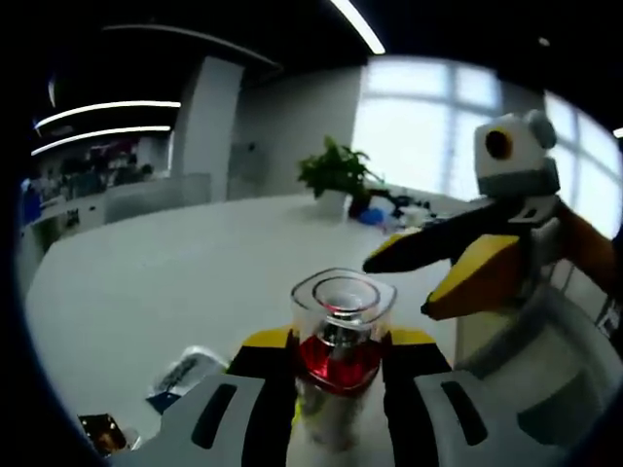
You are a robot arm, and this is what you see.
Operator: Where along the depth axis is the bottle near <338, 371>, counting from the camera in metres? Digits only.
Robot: 0.07
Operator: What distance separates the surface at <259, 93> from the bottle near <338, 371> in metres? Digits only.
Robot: 3.59
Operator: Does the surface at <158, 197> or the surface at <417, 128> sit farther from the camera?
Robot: surface at <417, 128>
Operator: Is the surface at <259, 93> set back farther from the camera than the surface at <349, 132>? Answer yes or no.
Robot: yes
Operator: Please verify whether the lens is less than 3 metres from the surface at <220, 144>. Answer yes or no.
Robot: yes
